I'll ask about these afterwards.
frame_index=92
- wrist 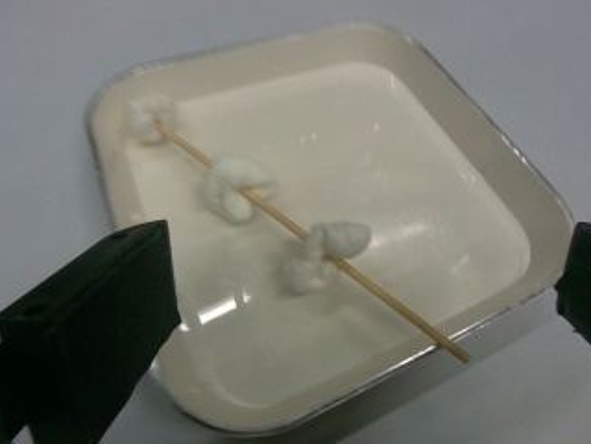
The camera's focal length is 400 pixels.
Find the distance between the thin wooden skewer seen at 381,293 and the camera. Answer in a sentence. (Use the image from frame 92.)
The distance from the camera to the thin wooden skewer seen at 381,293 is 134 millimeters.
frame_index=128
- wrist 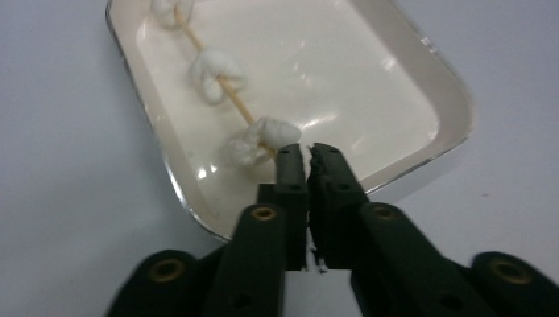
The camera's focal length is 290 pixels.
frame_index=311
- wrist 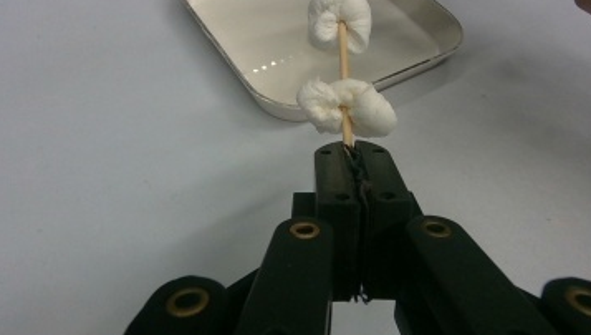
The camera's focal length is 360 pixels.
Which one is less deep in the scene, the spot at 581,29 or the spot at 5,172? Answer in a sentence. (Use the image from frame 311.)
Depth-wise, of the spot at 581,29 and the spot at 5,172, the nearer is the spot at 5,172.
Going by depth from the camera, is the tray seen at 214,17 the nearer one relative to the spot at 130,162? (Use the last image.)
No
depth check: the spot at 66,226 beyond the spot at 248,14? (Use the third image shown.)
No
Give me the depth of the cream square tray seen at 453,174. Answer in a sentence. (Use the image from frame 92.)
The estimated depth of the cream square tray seen at 453,174 from the camera is 170 millimeters.
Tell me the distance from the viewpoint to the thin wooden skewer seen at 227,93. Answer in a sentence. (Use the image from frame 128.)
Along the camera's viewing axis, the thin wooden skewer seen at 227,93 is 144 millimeters out.
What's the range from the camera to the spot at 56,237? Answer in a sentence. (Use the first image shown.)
The camera is separated from the spot at 56,237 by 153 millimeters.
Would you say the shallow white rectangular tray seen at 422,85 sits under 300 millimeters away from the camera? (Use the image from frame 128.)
Yes
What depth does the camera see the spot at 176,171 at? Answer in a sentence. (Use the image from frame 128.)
The spot at 176,171 is at a depth of 113 millimeters.
